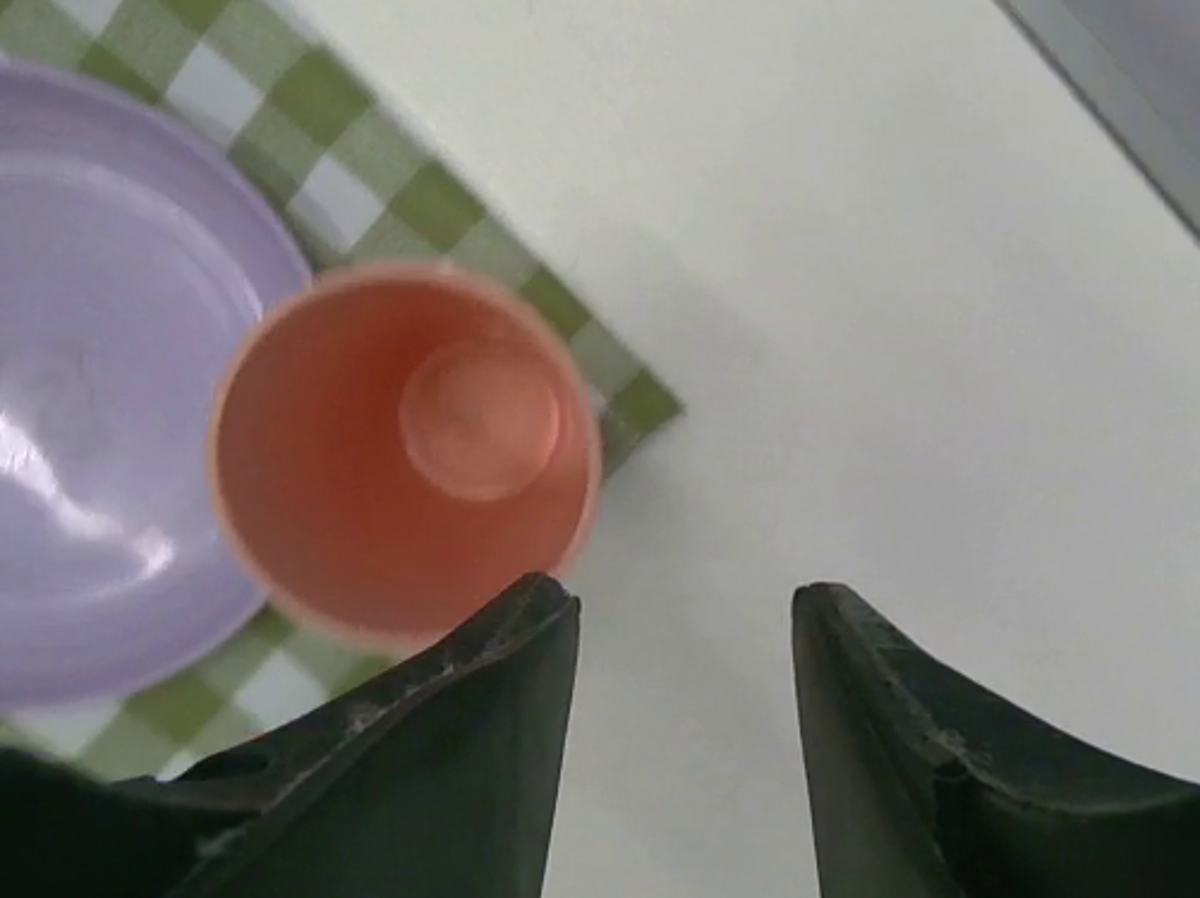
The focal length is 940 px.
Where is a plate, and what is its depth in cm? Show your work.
Position in the image: (111, 262)
Endpoints: (123, 94), (123, 693)
Span in the image = 693 - 94 = 599 px
Real span ≈ 18.7 cm
Depth = focal length * real span / span in the image = 940 * 18.7 / 599 = 29.3 cm
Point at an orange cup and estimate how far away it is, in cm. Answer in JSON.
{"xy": [403, 429], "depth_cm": 33.0}
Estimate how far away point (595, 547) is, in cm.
35.2
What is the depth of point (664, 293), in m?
0.348
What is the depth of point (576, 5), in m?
0.332
